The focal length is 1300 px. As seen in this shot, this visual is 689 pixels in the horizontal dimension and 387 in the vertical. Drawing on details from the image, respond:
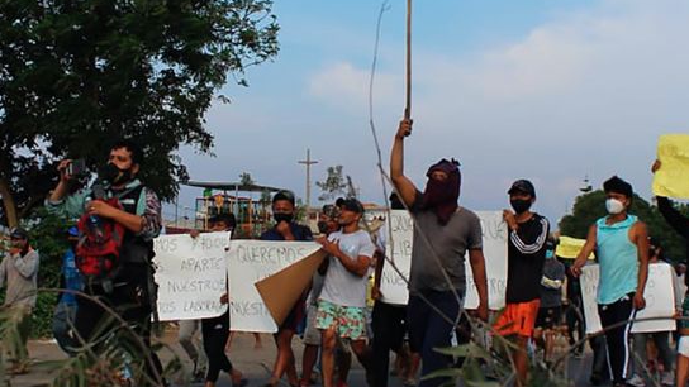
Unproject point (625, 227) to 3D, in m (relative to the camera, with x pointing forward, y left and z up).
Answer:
(10.52, -2.25, -0.27)

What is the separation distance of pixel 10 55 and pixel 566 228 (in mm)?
33390

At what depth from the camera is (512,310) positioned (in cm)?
1007

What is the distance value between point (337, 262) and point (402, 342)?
171cm

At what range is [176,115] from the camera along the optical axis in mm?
38410

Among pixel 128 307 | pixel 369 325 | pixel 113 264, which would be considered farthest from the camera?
pixel 369 325

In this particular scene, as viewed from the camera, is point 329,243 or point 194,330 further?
point 194,330

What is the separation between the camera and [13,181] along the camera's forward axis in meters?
43.2

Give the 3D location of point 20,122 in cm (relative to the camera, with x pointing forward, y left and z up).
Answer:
(3947, 994, 219)

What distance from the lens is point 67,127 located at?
36771 millimetres

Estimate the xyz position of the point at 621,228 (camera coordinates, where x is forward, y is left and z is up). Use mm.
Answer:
(10534, -2221, -276)

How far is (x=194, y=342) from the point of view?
1354 cm

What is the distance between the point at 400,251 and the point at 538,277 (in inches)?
138

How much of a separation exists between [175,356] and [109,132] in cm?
3430

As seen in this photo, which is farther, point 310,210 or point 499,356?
point 310,210

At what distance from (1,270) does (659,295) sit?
708cm

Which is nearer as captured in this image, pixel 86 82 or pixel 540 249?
pixel 540 249

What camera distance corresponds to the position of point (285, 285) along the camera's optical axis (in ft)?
36.6

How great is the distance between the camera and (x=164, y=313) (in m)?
12.5

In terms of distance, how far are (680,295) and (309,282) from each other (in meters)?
7.95

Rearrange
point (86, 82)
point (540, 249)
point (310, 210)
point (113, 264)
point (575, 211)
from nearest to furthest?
point (113, 264)
point (540, 249)
point (310, 210)
point (86, 82)
point (575, 211)

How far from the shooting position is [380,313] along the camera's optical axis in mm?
10729

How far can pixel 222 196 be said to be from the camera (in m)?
37.0
